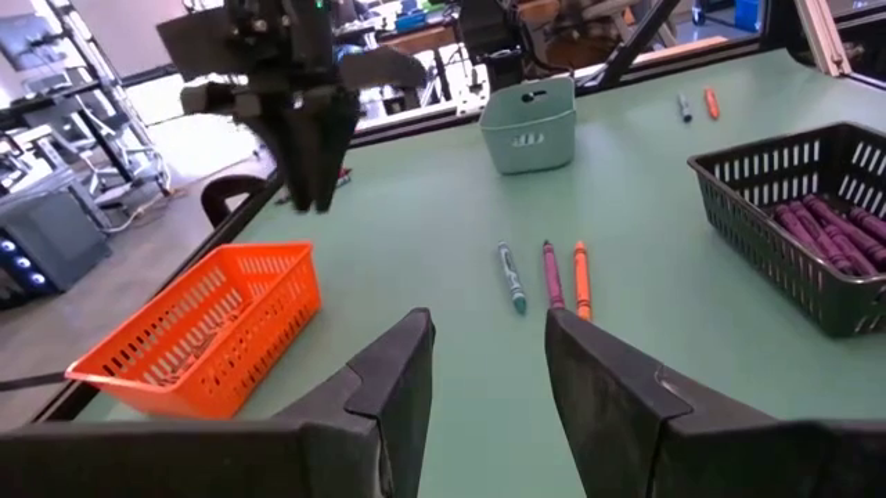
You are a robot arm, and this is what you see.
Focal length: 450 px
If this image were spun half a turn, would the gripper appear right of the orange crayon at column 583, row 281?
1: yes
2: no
1
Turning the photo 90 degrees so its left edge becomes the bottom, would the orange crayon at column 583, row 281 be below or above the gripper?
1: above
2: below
1
